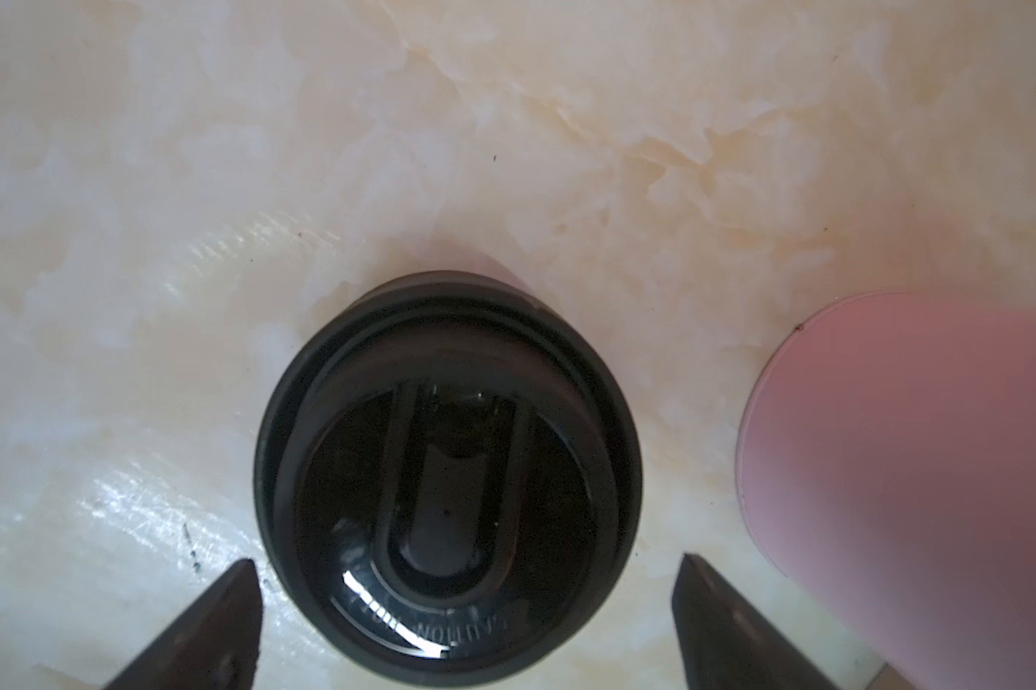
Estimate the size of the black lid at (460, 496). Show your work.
Real size ≈ 8.4 cm
Edges: (324, 329), (571, 633)
Apparent size = √((571 − 324)² + (633 − 329)²) = 392 px
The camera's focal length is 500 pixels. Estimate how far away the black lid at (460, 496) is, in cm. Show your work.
Depth = focal length × real size ÷ apparent size = 500 × 8.4 ÷ 392 = 10.7 cm
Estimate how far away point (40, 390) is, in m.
0.137
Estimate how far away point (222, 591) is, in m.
0.087
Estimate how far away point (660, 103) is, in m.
0.152
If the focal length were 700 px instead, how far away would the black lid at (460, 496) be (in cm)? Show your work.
Depth = focal length × real size ÷ apparent size = 700 × 8.4 ÷ 392 = 15.0 cm
